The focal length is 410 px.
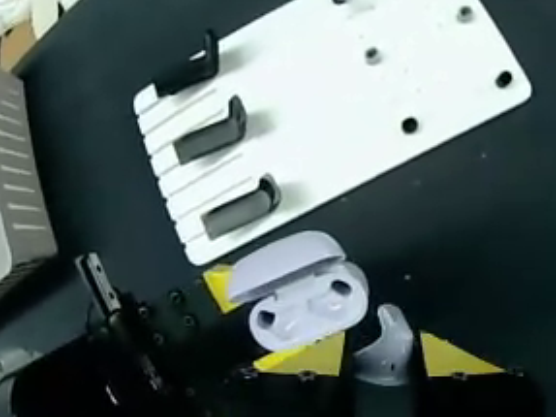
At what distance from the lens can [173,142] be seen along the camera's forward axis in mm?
335

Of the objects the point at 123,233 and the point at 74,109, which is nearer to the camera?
the point at 123,233

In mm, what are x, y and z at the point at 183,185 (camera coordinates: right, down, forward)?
(-79, -18, 332)

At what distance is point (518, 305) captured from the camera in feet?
0.858

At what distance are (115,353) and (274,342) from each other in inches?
3.55

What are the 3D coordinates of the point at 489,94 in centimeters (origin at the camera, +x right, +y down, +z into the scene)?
(15.1, -8.4, 26.0)

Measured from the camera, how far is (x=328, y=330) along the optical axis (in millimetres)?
155

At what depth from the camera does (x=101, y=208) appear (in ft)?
1.213

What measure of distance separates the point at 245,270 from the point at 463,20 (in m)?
0.252

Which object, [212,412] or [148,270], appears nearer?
[212,412]

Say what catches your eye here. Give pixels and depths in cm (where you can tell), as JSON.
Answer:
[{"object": "small white earbud", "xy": [382, 340]}, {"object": "white board", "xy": [338, 92], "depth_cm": 29.3}, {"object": "open case", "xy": [307, 313], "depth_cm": 15.7}]

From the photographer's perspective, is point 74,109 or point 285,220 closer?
point 285,220

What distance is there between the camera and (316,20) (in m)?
0.298

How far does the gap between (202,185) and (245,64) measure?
0.101 metres

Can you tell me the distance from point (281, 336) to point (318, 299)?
0.023 m

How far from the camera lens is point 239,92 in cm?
31.7

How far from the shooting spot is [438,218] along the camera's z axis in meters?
0.279

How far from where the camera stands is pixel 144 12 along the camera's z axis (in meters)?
0.361
